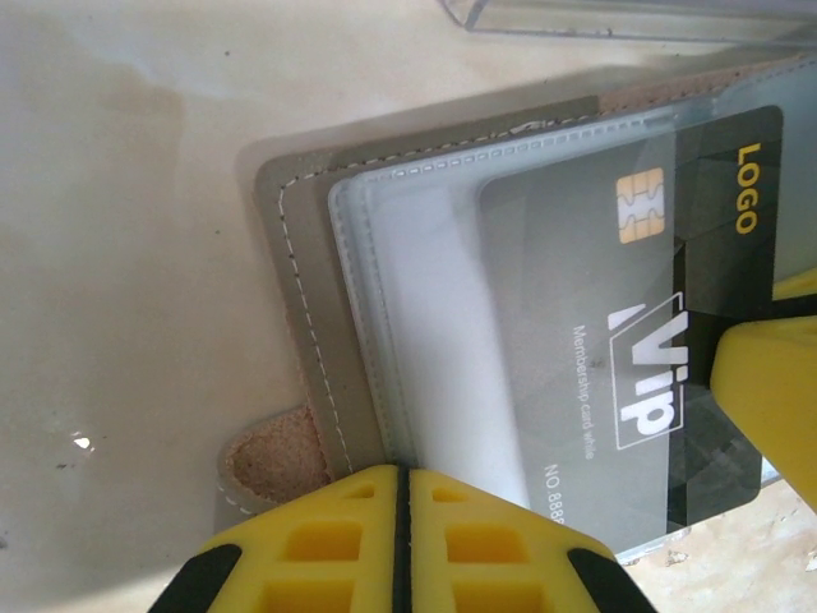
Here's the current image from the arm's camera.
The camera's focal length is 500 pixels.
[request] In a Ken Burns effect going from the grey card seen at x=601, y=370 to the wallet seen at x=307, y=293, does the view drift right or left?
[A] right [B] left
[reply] B
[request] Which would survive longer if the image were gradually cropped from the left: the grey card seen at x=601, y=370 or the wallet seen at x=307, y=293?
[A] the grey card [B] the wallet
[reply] A
